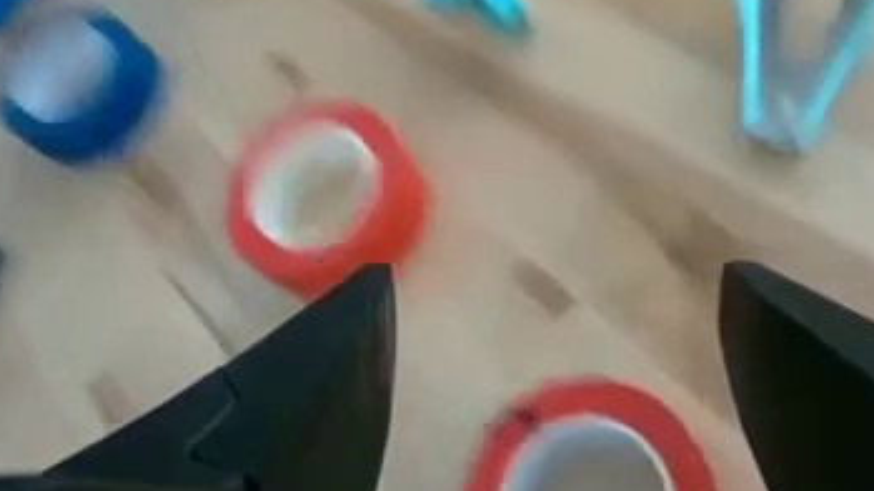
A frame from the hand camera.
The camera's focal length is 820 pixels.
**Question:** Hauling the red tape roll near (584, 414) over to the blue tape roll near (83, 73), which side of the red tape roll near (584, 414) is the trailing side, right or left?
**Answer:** Right

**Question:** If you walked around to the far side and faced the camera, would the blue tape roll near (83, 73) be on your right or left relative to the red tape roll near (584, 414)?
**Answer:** Right

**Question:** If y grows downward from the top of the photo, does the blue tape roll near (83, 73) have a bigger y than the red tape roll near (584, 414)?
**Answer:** No

